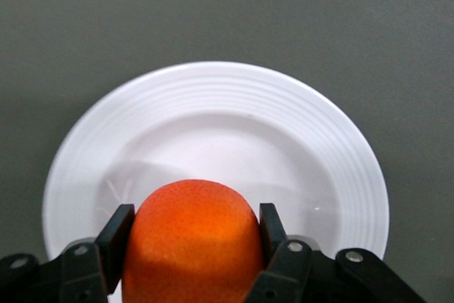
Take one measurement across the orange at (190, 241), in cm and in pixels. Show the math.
Real size ≈ 5.7 cm
Edges: (128, 241), (260, 241)
Size in the image = 260 - 128 = 132 px
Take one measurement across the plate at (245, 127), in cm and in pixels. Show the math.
Real size ≈ 20.0 cm
Edges: (54, 160), (376, 159)
Size in the image = √((376 - 54)² + (160 - 159)²) = 322 px
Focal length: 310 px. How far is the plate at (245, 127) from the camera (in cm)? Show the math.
Depth = focal length · real size / size in the image = 310 · 20.0 / 322 = 19.3 cm
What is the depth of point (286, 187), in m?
0.217
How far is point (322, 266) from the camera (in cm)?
10.8
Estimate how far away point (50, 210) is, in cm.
19.7
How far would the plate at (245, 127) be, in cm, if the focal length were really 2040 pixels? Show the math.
Depth = focal length · real size / size in the image = 2040 · 20.0 / 322 = 126.7 cm
